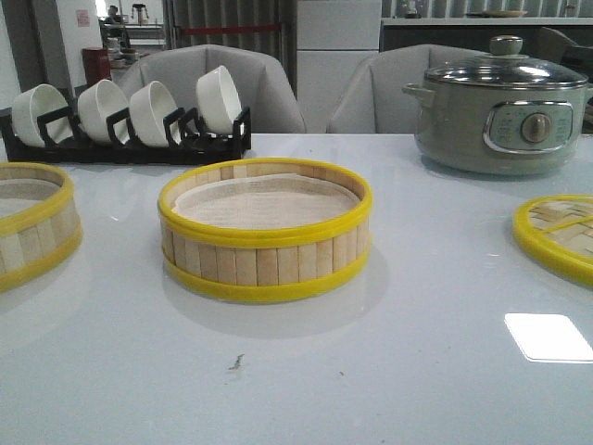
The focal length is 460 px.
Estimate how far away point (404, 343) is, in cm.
35.7
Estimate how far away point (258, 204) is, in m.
0.539
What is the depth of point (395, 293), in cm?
41.9
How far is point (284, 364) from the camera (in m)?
0.338
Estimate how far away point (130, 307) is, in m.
0.403
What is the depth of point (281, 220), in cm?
49.6
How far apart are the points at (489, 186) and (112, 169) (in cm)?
60.2
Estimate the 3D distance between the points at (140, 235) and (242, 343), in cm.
23.8
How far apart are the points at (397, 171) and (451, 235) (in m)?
0.229
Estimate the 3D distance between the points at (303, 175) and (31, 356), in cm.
34.8
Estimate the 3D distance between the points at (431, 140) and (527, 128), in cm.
13.9
